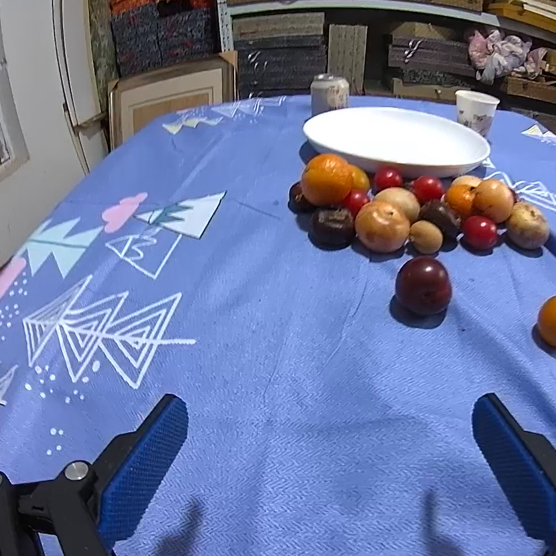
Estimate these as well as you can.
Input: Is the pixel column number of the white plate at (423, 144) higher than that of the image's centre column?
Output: yes
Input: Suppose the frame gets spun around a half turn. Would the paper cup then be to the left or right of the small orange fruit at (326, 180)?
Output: left
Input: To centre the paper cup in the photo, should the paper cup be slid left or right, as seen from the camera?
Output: left
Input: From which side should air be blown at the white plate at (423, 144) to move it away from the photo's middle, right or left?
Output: left
